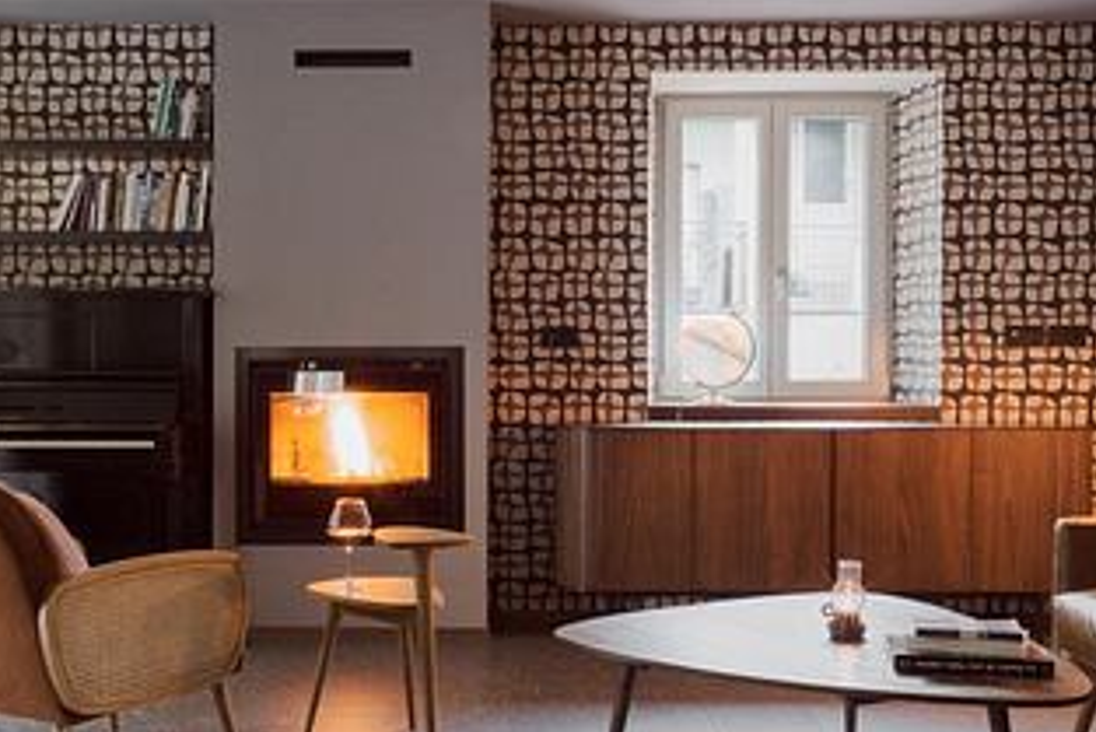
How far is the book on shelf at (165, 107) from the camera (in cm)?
624.6
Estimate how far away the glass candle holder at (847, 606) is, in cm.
381.4
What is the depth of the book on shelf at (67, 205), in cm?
622.7
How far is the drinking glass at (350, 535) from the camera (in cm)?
432.4
